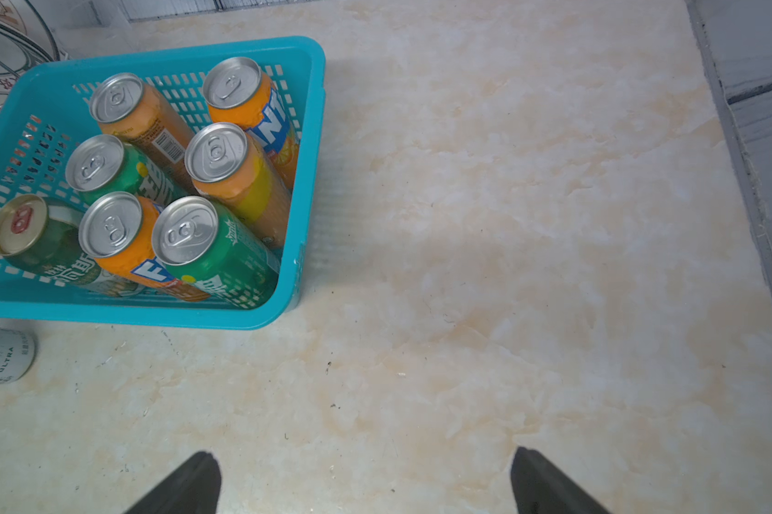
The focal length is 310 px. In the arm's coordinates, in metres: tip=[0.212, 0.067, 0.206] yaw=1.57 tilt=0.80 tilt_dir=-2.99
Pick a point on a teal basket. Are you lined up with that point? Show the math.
Teal basket: at (122, 317)
Where the gripper would land if lowered straight down: (400, 413)
Gap right in the image ≈ -0.204 m
Gap up in the image ≈ 0.065 m
Image right, in the arm's axes = (cos(yaw), sin(yaw)) = (cos(1.57), sin(1.57)) = (0.001, 1.000)
Image up, in the arm's axes = (-sin(yaw), cos(yaw)) = (-1.000, 0.001)
Move = gap right · image right + gap up · image up = -0.204 · (0.001, 1.000) + 0.065 · (-1.000, 0.001) = (-0.065, -0.204) m
Target = tip + move = (0.212, 0.067) + (-0.065, -0.204) = (0.147, -0.137) m
Distance to move = √((-0.065)² + (-0.204)²) = 0.214 m
Lined up (within 0.02 m)? 0.214 ≥ 0.02, so no
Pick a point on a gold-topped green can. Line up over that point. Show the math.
Gold-topped green can: at (21, 225)
Where the gripper would land if lowered straight down: (400, 413)
Gap right in the image ≈ -0.308 m
Gap up in the image ≈ 0.138 m
Image right, in the arm's axes = (cos(yaw), sin(yaw)) = (cos(1.57), sin(1.57)) = (0.001, 1.000)
Image up, in the arm's axes = (-sin(yaw), cos(yaw)) = (-1.000, 0.001)
Move = gap right · image right + gap up · image up = -0.308 · (0.001, 1.000) + 0.138 · (-1.000, 0.001) = (-0.138, -0.308) m
Target = tip + move = (0.212, 0.067) + (-0.138, -0.308) = (0.074, -0.241) m
Distance to move = √((-0.138)² + (-0.308)²) = 0.338 m
Already lined up (within 0.02 m)? 0.338 ≥ 0.02, so no
